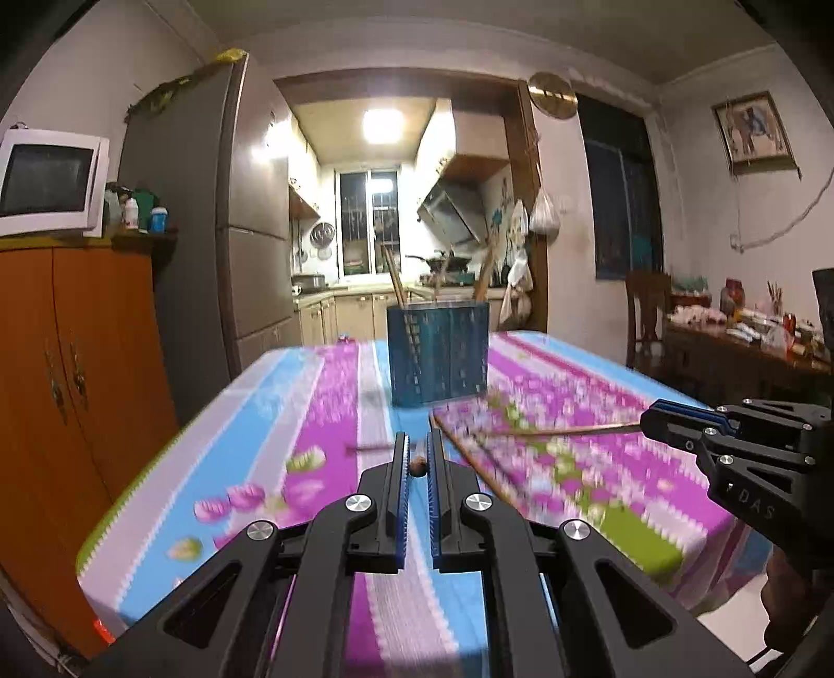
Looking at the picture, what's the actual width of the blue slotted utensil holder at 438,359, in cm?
14.0 cm
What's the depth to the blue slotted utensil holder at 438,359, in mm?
433 mm
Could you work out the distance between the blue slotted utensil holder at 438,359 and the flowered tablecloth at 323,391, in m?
0.209 m
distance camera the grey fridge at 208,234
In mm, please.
799 mm
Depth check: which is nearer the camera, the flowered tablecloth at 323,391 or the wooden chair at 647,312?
The flowered tablecloth
